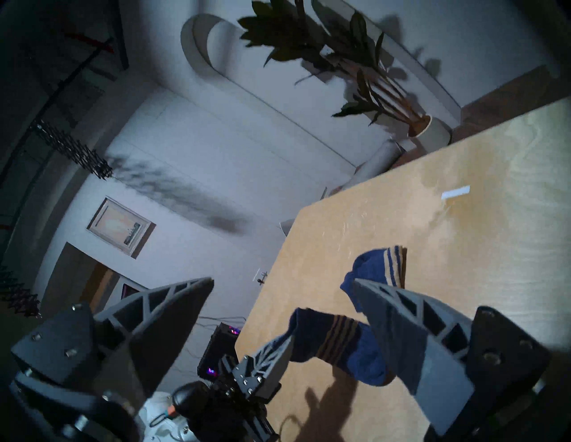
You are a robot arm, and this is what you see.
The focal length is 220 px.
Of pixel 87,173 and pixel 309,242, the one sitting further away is pixel 87,173.
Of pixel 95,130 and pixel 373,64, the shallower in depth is pixel 373,64.
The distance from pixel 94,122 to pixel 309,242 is 2.78 metres.
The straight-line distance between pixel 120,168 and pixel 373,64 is 2.46 metres.
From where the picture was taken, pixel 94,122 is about 2.01 metres away.
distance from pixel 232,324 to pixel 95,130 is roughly 2.58 metres
